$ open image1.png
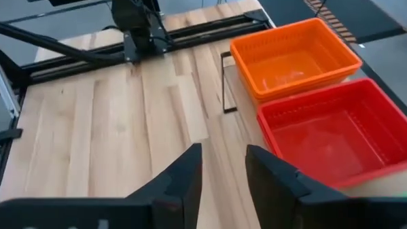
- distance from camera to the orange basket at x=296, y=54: 40.9 centimeters
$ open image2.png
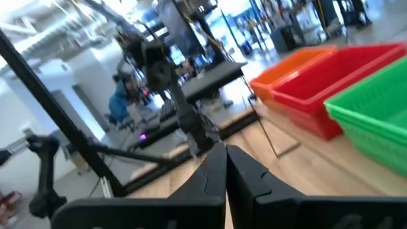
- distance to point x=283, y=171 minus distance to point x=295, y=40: -343.8 centimeters
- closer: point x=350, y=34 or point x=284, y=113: point x=284, y=113
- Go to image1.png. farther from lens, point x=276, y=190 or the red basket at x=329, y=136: the red basket at x=329, y=136
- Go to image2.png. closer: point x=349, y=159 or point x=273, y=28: point x=349, y=159
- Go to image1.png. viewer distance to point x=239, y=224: 40.0 centimeters
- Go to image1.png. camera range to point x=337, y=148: 31.0 centimeters
